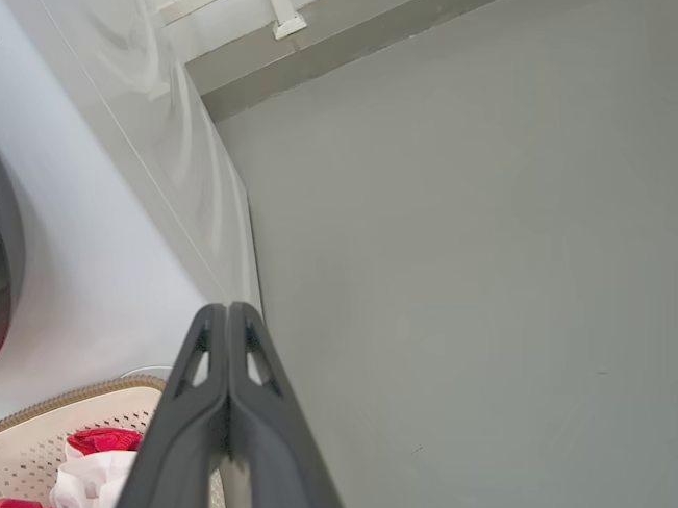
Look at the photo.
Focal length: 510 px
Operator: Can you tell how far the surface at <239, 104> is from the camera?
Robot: About 114.6 centimetres
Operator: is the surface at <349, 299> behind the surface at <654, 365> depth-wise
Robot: Yes
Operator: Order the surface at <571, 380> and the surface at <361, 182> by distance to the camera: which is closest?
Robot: The surface at <571, 380>
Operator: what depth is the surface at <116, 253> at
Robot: About 42.0 centimetres
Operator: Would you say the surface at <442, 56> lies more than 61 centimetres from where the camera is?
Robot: Yes
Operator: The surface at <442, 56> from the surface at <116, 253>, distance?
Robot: About 83.8 centimetres
